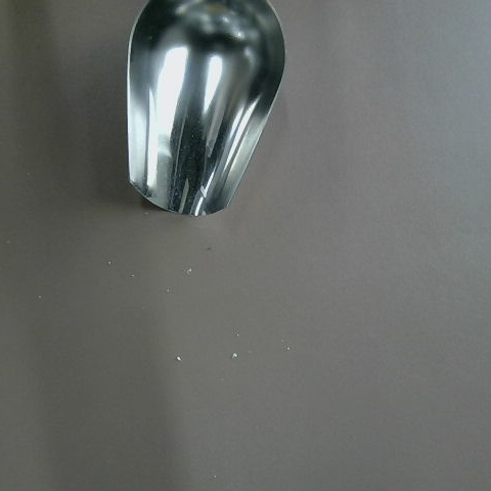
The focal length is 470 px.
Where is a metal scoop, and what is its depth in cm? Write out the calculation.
Pixel: (206, 63)
Endpoints: (128, 107), (270, 107)
Size in pixels = 270 - 128 = 142 px
Physical size ≈ 9.0 cm
Depth = focal length · physical size / size in pixels = 470 · 9.0 / 142 = 29.8 cm
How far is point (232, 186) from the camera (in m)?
0.312
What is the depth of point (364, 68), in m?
0.332
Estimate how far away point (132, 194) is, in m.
0.333
